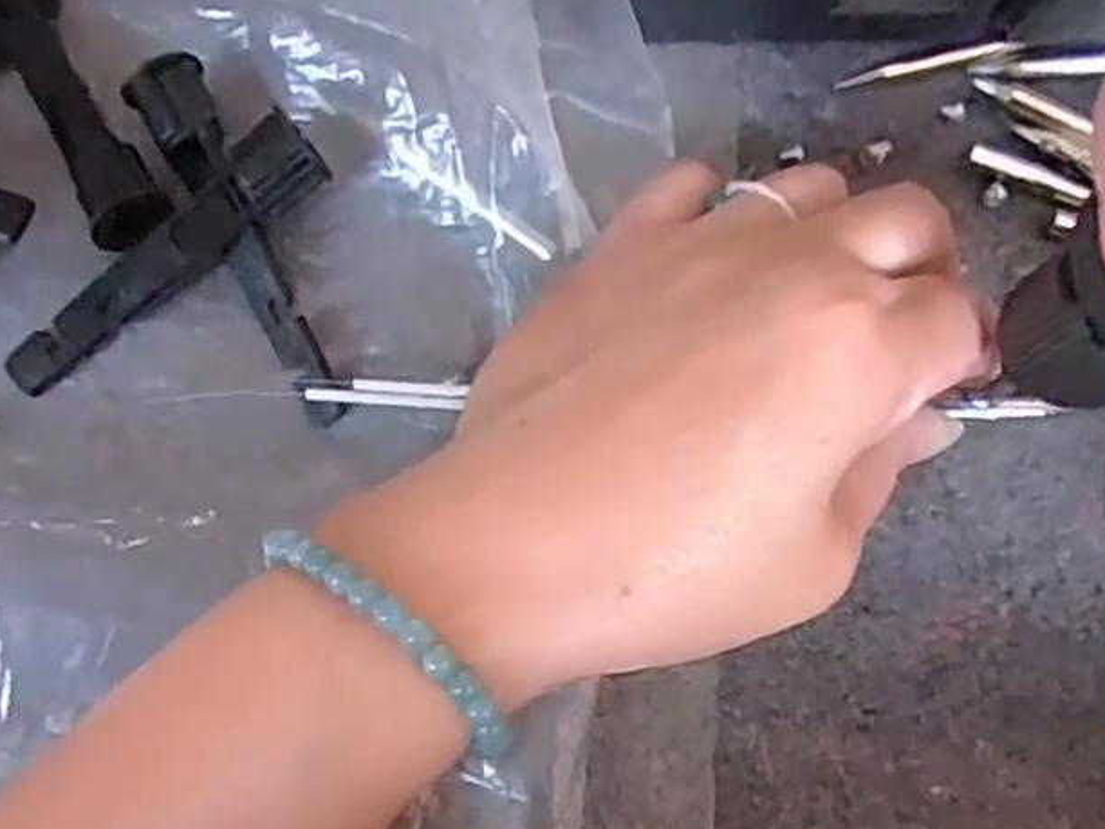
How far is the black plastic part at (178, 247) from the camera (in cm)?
23.1
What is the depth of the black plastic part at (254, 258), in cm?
22.9
